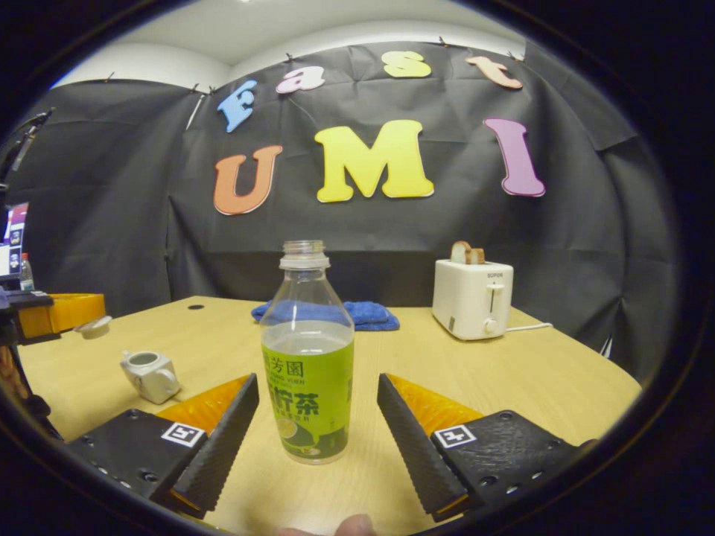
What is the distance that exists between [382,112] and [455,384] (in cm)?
91.3

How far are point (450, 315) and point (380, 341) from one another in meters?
0.168

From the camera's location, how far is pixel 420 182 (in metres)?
0.660

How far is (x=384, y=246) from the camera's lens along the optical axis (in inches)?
27.22

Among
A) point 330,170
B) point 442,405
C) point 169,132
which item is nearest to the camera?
point 442,405

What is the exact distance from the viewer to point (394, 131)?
2.216 ft

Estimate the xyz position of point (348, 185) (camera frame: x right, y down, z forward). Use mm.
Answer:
(-23, -295, 715)

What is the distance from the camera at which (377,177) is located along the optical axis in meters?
0.692

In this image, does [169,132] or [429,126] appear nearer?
[429,126]

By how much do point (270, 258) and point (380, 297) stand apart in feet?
1.305

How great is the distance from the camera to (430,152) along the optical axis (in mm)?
649

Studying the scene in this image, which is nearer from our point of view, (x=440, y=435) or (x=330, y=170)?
(x=440, y=435)

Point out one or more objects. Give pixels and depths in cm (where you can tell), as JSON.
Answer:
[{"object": "toaster", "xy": [473, 298], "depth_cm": 43.0}, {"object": "bottle", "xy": [307, 357], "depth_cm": 12.6}, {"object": "open teapot", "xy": [149, 374], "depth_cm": 17.4}, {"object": "table", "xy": [514, 372], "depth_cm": 29.2}, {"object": "lid", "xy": [93, 326]}]

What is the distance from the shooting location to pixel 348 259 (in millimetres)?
717

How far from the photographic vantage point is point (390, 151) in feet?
2.229

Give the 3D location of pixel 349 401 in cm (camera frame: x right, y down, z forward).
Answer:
(-0.2, 11.3, 15.4)

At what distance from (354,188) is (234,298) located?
2.092 ft

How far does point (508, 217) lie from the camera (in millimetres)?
592
